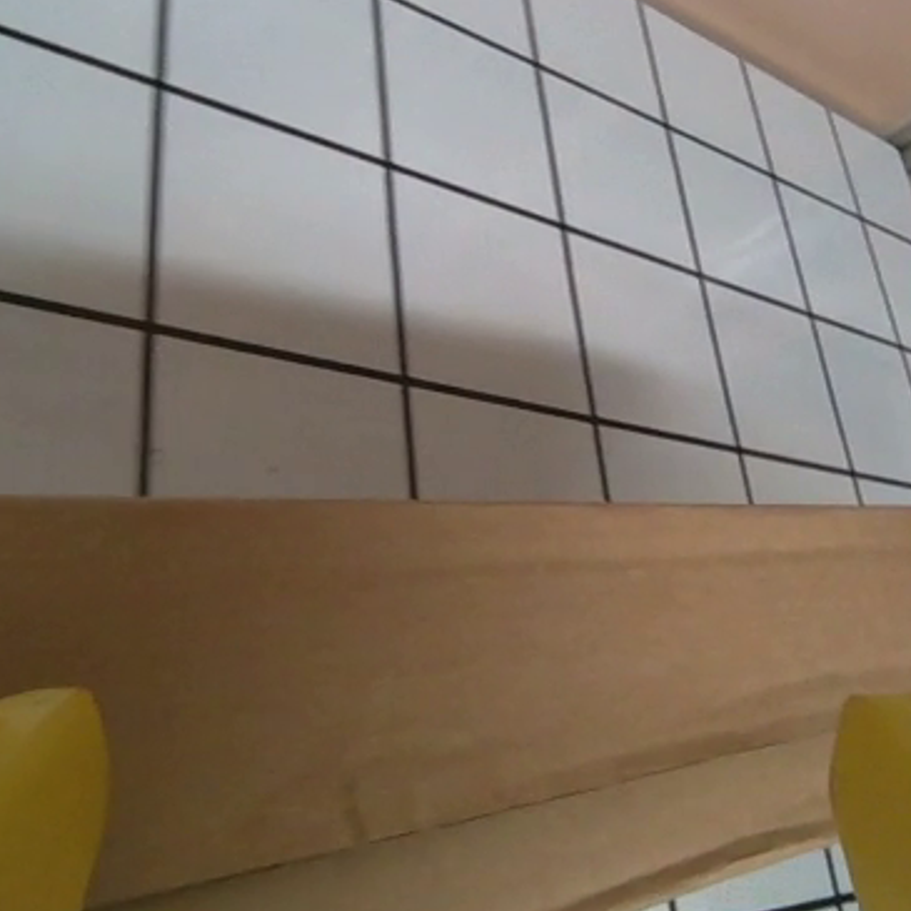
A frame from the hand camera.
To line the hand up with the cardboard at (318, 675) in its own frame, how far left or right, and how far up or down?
2.1 centimetres to the left, 2.6 centimetres down.
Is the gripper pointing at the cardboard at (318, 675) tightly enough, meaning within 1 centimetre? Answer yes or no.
No.
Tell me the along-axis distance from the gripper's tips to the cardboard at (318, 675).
Around 3.7 centimetres.
